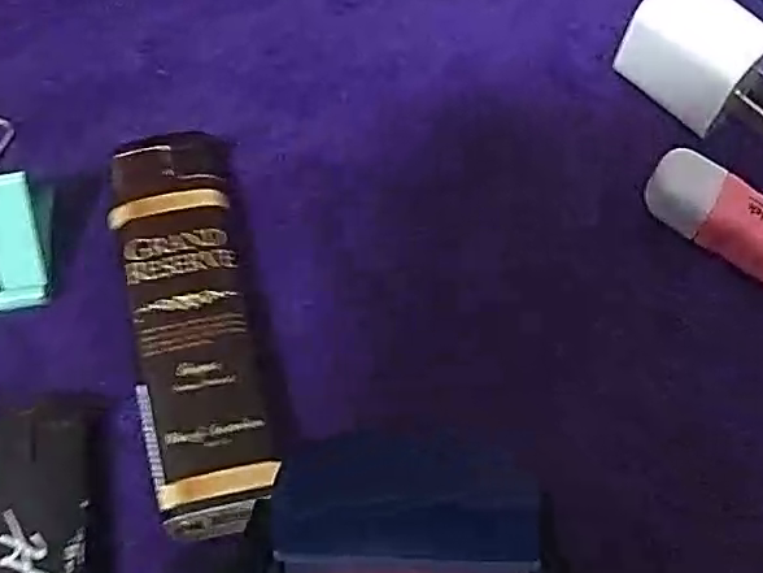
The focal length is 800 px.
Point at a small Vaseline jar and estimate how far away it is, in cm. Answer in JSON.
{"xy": [405, 546], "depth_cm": 9.9}
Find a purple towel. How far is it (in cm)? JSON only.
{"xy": [399, 7], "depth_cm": 18.9}
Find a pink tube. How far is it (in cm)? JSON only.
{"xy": [693, 195], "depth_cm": 15.8}
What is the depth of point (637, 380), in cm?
15.1
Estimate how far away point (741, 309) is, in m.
0.160
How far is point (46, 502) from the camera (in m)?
0.120
